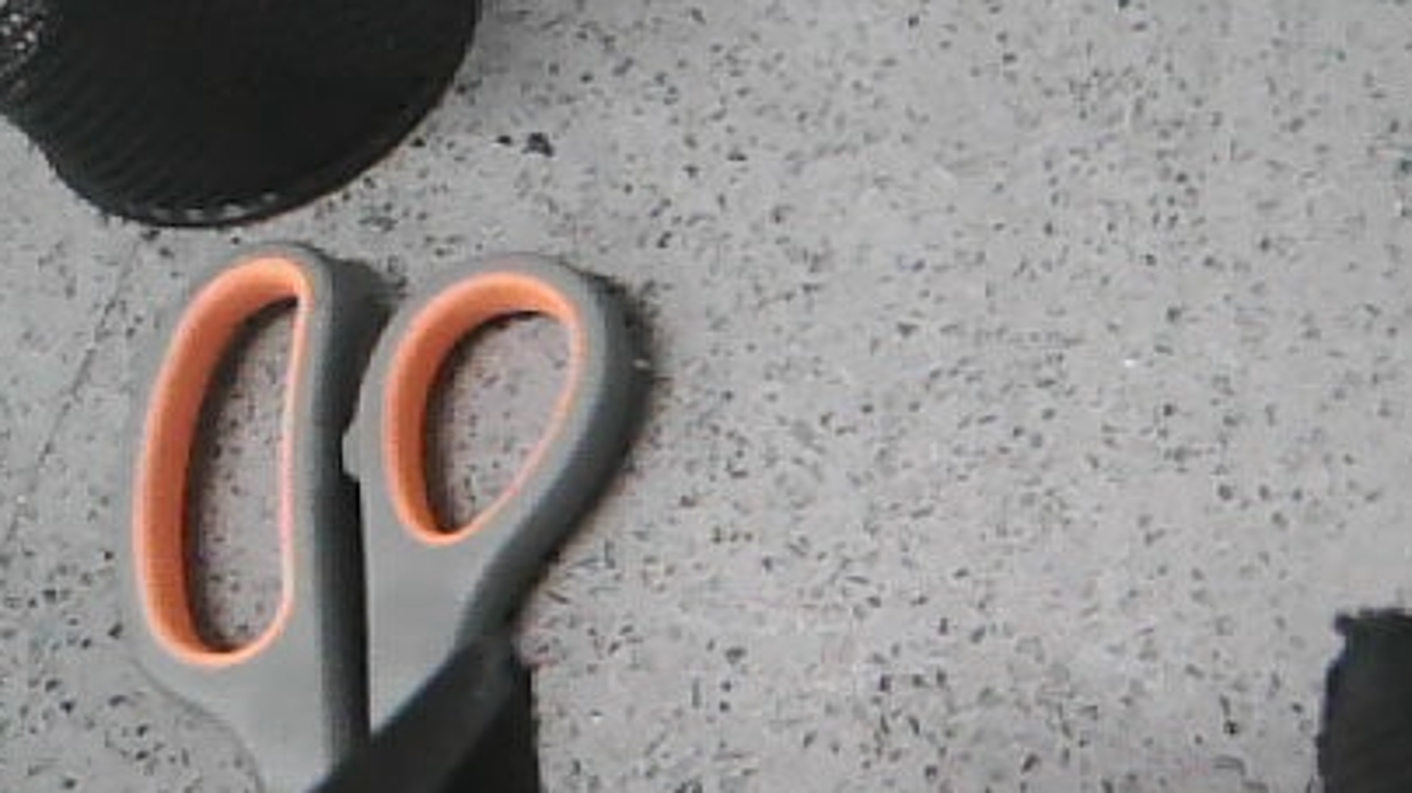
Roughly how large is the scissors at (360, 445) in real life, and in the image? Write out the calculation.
True size ≈ 7.9 cm
Edges: (135, 643), (564, 269)
Size in the image = sqrt((564 - 135)^2 + (643 - 269)^2) = 569 px
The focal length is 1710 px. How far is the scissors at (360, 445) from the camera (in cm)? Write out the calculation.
Depth = focal length * true size / size in the image = 1710 * 7.9 / 569 = 23.7 cm
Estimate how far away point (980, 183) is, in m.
0.269
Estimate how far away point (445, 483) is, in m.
0.258
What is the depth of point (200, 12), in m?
0.251
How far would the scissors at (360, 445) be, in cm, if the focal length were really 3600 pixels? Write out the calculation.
Depth = focal length * true size / size in the image = 3600 * 7.9 / 569 = 50.0 cm
